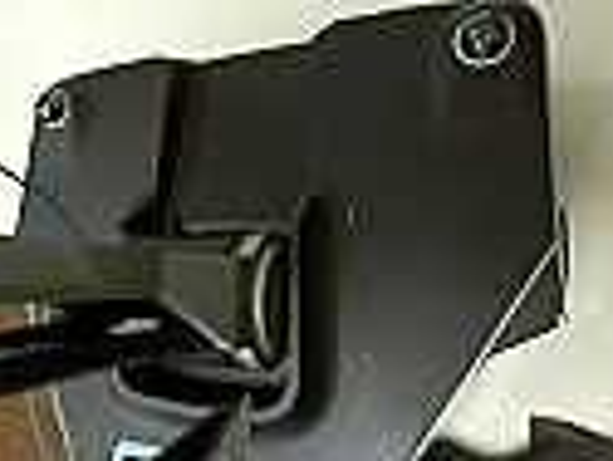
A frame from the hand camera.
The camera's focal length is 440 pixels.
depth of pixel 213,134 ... 557 mm.
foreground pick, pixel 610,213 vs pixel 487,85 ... Pixel 487,85.
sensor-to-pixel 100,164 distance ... 567 mm.
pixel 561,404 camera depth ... 586 mm.
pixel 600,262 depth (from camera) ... 576 mm.
